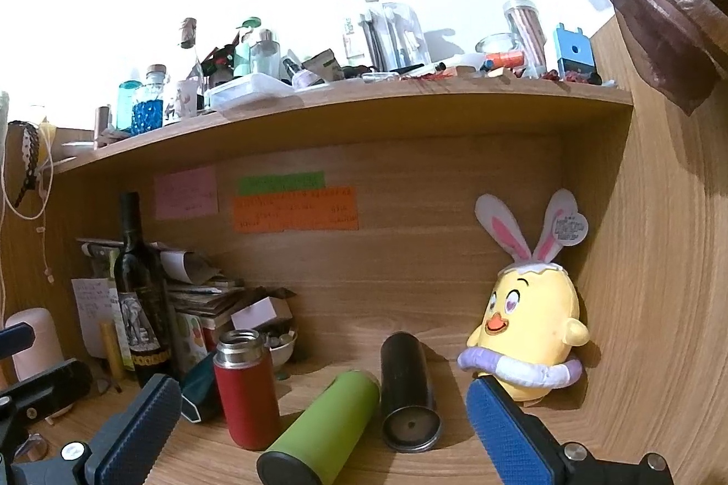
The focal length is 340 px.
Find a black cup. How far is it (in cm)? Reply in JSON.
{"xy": [407, 399], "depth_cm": 32.7}
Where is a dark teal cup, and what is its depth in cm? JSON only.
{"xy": [197, 393], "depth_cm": 38.0}
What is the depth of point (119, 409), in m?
0.411
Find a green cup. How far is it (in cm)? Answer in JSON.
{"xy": [321, 440], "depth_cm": 27.8}
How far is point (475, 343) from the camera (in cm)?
47.5
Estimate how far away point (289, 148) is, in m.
0.496
